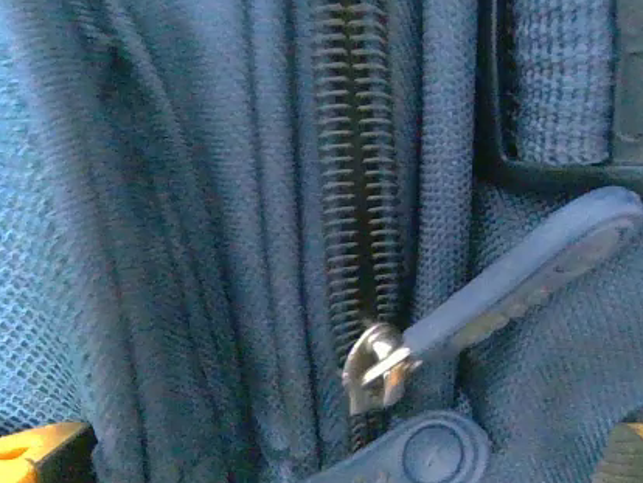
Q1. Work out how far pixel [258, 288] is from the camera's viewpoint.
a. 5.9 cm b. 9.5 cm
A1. b.

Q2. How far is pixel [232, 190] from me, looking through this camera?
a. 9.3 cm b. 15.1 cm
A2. a.

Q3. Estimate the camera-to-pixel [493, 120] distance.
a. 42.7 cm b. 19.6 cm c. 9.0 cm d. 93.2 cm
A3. c.

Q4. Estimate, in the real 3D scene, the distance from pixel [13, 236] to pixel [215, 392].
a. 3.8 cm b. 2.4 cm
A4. a.

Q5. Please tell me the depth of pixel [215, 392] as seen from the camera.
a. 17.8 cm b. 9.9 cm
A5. b.

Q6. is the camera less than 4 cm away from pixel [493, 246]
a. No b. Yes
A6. a.

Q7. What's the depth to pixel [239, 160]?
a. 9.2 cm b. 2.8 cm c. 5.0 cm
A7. a.

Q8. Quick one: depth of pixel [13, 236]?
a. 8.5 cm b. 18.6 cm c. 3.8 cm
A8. a.

